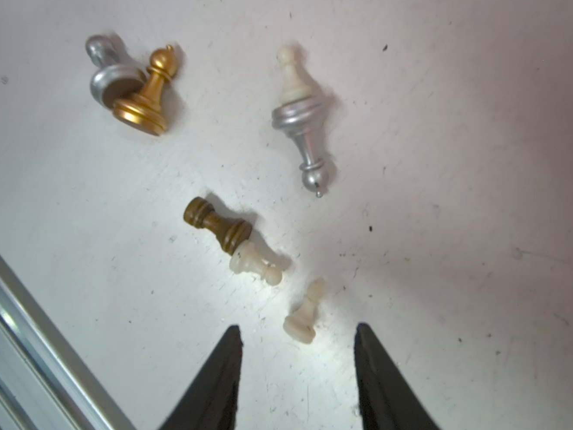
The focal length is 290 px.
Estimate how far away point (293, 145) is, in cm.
14.6
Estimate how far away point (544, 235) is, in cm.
13.0
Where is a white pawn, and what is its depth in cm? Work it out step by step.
Position in the image: (302, 315)
Endpoints: (296, 340), (310, 283)
Apparent span = √((310 - 296)² + (340 - 283)²) = 59 px
Physical span ≈ 2.7 cm
Distance from the camera = focal length · physical span / apparent span = 290 · 2.7 / 59 = 13.3 cm
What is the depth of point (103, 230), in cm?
16.2
